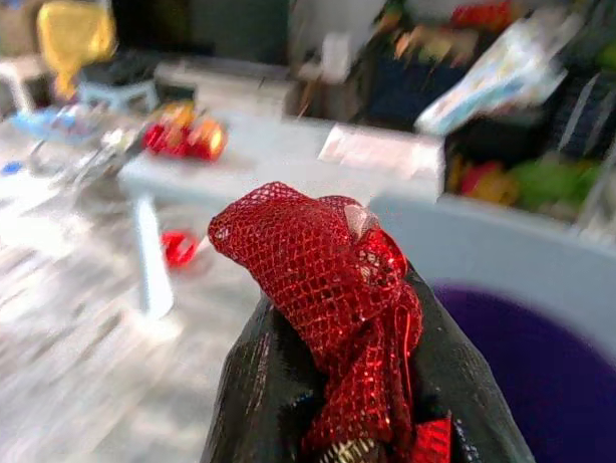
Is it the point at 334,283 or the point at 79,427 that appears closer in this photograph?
the point at 334,283

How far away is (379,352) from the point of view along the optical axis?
2.28 inches

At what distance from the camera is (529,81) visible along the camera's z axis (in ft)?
3.956

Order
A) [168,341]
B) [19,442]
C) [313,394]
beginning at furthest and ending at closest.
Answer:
[168,341] > [19,442] > [313,394]

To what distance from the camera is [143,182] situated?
2.995ft

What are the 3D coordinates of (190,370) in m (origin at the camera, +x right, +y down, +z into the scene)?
(-0.296, 0.349, 1.032)

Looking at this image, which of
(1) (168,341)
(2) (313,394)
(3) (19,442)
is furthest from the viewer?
(1) (168,341)

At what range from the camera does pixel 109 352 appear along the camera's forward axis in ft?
3.498

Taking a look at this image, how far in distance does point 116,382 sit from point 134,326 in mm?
174

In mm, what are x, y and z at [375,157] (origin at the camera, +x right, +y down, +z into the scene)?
(176, -192, 1061)

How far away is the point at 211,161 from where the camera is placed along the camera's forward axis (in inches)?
38.18

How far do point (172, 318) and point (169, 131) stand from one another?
20.72 inches

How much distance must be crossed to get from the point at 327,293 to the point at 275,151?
101.9cm

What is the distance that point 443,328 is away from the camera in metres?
0.063

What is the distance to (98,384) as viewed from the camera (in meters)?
0.989

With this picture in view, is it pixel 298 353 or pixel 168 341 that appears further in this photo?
pixel 168 341

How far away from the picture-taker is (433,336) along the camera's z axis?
62mm

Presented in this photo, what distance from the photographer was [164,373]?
40.19 inches

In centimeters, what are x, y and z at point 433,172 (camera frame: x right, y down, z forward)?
(31.1, -14.6, 100.9)

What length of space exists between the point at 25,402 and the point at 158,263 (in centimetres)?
42.0

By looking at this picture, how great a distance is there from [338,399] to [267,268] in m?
0.022

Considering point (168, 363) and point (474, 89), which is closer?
point (168, 363)

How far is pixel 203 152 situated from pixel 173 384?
1.844 ft
